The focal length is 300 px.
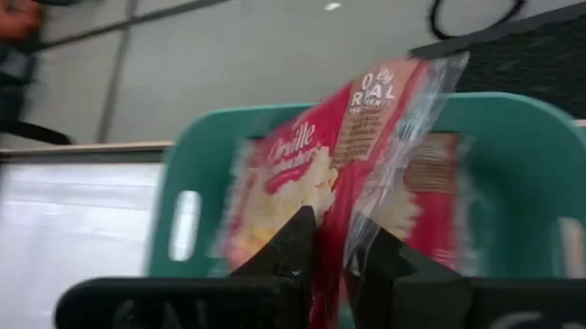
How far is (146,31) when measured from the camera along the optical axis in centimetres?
190.1

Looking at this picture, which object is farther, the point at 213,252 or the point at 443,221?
the point at 213,252

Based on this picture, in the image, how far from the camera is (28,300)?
0.462 meters

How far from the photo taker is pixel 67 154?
49.4cm

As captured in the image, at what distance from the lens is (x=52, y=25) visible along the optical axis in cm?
241.5

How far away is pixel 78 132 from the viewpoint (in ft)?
6.447

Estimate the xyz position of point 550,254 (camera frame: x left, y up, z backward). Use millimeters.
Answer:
(-146, -50, -167)

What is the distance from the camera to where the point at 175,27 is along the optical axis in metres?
1.794

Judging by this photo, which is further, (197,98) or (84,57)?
(84,57)

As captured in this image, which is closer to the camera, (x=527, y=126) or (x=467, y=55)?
(x=527, y=126)

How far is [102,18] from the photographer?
2145 mm

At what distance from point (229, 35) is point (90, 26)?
4.452 feet

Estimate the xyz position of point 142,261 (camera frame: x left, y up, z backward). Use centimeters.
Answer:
(20.1, -12.7, -39.1)

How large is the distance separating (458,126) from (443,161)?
0.024 meters

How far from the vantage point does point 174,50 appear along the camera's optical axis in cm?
174.8

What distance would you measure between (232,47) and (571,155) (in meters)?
1.618

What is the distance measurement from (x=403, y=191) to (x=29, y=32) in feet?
10.722
